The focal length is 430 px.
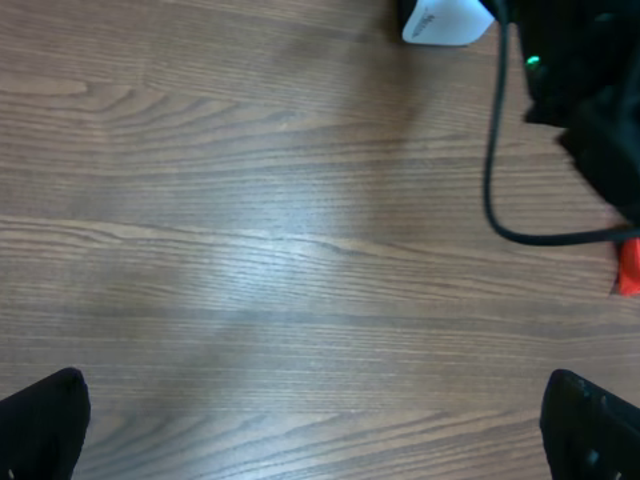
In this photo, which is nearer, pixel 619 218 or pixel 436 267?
pixel 436 267

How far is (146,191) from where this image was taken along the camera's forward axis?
1.235 ft

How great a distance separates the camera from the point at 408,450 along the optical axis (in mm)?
413

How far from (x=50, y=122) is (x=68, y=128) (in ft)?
0.052

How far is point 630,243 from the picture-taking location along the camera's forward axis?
47.7 cm

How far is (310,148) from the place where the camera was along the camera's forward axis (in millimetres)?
417

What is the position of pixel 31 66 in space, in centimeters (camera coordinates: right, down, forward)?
(-24.9, -15.0, 36.3)

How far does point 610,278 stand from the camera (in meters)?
0.489

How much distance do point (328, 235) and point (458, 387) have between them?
0.199 meters

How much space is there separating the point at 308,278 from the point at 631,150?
266mm

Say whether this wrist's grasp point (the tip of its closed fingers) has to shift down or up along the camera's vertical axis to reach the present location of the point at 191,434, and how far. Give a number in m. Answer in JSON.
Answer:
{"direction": "down", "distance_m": 0.133}

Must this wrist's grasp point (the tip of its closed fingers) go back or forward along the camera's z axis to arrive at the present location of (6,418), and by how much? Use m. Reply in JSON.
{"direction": "back", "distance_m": 0.026}

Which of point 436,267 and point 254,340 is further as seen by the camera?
point 436,267

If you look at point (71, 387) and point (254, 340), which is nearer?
point (71, 387)

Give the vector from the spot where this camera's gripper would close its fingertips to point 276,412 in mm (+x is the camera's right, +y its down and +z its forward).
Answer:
(-35, 121, 291)

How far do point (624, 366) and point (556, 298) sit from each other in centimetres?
11.4

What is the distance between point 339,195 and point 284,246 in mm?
73

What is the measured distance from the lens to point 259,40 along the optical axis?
415 mm

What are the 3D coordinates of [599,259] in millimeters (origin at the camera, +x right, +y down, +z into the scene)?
(312, 22, 488)

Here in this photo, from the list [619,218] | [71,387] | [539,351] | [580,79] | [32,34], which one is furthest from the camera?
[619,218]

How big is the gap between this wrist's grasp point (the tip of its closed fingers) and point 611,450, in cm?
5.6

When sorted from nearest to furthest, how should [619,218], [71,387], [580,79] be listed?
[71,387], [580,79], [619,218]

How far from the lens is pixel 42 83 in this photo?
0.364 m

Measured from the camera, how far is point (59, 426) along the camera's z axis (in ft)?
0.271

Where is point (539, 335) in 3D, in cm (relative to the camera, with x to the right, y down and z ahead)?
(23.1, 10.1, 46.0)

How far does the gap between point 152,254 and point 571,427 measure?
0.351m

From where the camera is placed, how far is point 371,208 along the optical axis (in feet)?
1.400
